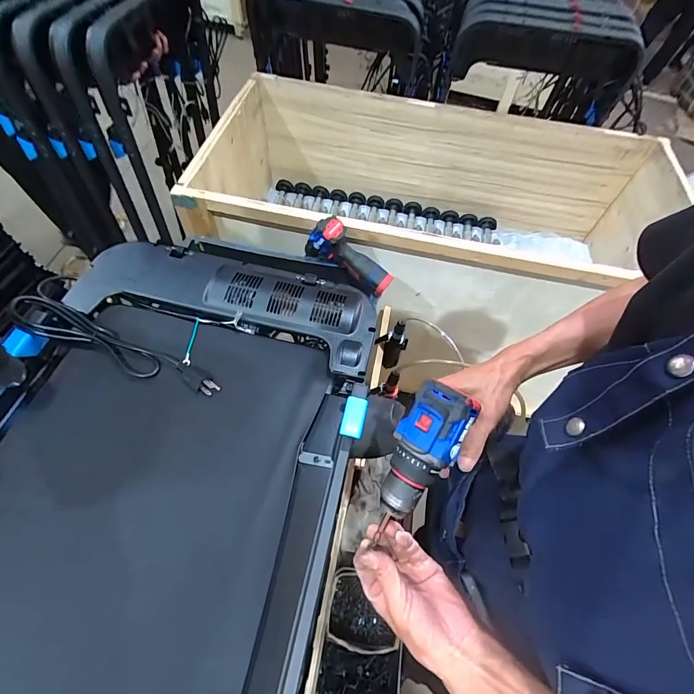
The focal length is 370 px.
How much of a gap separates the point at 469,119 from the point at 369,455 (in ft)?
3.680

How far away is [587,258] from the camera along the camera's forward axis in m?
1.390

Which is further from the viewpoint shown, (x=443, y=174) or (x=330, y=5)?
(x=443, y=174)

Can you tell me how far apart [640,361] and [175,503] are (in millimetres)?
533

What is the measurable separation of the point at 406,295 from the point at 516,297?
276 millimetres

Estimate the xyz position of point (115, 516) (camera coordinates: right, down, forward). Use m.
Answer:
(-0.293, 0.214, 0.468)

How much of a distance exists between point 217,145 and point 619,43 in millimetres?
1206

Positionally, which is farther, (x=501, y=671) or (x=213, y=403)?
(x=213, y=403)

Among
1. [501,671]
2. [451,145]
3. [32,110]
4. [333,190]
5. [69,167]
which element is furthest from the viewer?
[333,190]

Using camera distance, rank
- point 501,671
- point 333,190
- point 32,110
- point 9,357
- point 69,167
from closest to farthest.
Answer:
1. point 501,671
2. point 9,357
3. point 32,110
4. point 69,167
5. point 333,190

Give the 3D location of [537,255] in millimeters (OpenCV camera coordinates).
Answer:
(714, -341, 1390)

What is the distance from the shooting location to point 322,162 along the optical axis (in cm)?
132.9

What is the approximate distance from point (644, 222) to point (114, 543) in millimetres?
1570

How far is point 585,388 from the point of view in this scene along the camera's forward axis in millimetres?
291

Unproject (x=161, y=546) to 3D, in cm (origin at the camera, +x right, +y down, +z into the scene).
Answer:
(-24.0, 25.8, 47.8)

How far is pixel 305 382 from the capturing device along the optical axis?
54.6cm

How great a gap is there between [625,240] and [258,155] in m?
1.236

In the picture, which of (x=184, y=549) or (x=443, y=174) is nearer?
(x=184, y=549)

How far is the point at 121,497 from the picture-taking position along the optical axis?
1.564 ft

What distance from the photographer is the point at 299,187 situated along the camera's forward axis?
1.378m

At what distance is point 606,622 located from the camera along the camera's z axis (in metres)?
0.221

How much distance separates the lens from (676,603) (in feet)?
0.618

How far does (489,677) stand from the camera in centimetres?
33.2
